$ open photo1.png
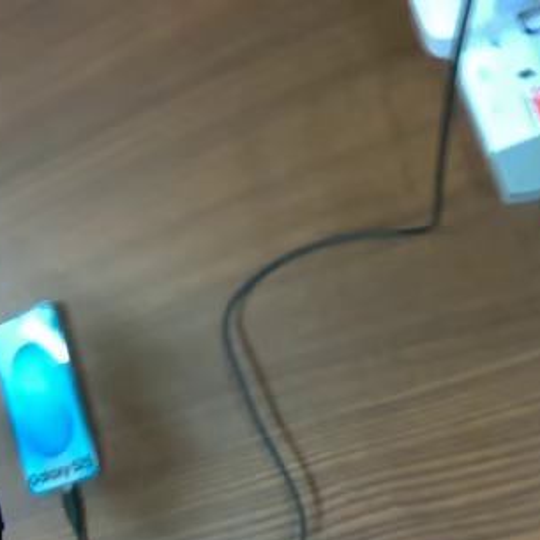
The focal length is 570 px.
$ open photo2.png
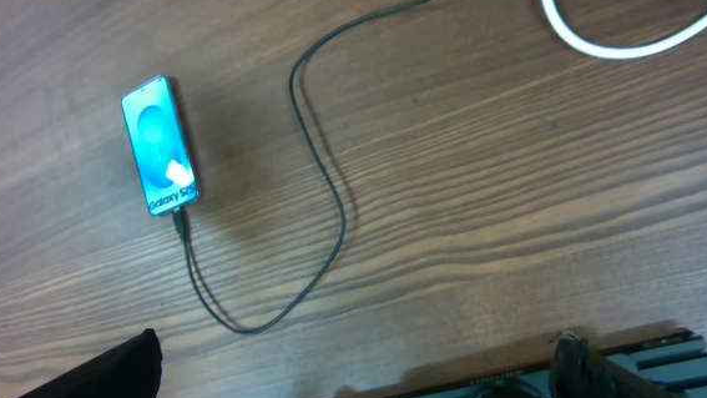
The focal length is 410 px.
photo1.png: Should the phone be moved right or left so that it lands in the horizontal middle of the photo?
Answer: right
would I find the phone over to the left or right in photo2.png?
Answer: left
